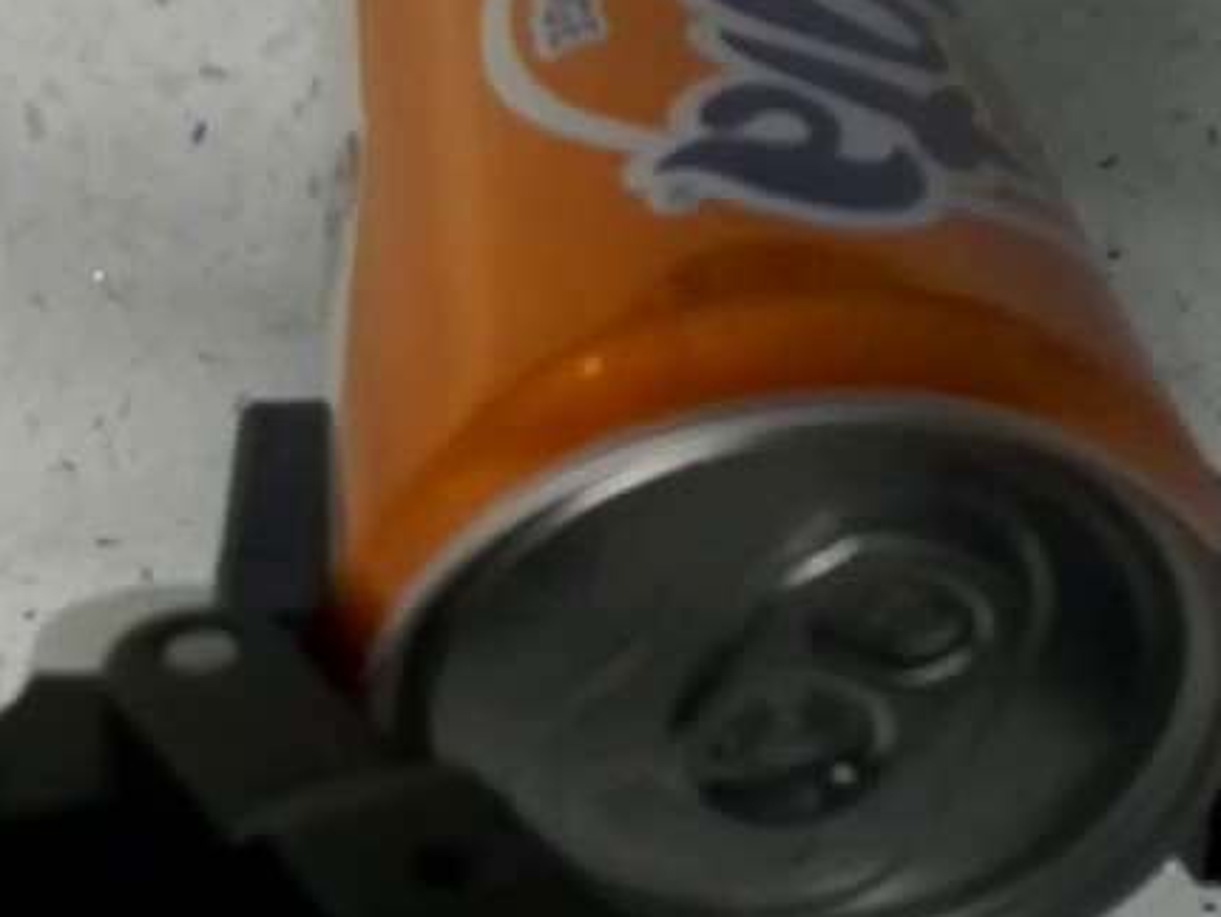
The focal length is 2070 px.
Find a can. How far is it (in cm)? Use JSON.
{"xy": [787, 600], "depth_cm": 13.2}
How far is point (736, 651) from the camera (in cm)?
13.4
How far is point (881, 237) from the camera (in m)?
0.129
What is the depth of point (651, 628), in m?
0.132
